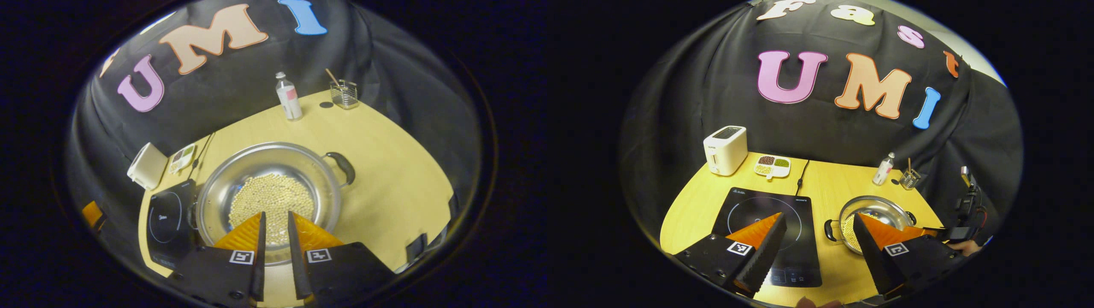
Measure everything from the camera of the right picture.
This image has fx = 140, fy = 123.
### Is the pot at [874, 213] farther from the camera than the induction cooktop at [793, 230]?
Yes

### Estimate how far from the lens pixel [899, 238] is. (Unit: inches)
3.1 in

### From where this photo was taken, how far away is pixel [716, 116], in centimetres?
53.4 cm

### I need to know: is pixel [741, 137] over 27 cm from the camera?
Yes

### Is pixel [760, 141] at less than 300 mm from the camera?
No

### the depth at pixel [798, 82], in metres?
0.489 m

